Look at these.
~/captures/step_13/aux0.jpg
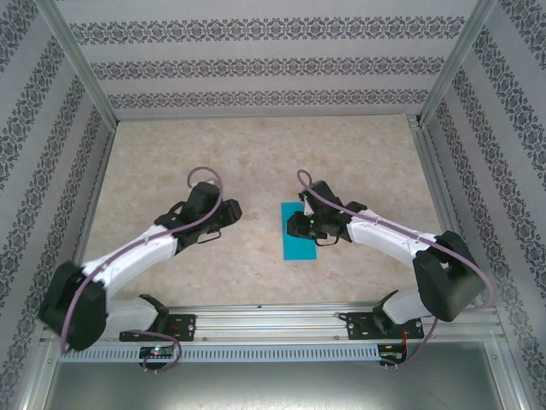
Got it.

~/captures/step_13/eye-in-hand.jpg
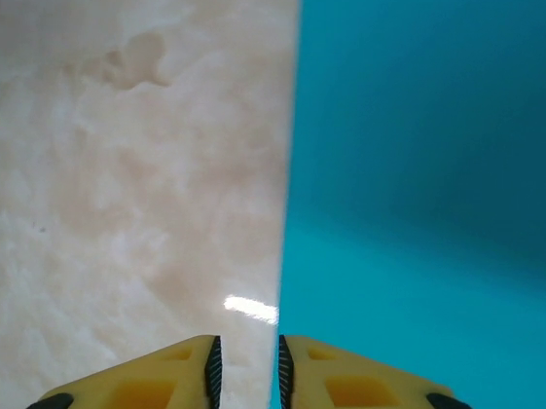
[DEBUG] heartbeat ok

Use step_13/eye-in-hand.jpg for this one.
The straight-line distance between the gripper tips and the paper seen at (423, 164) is 9.0 cm.
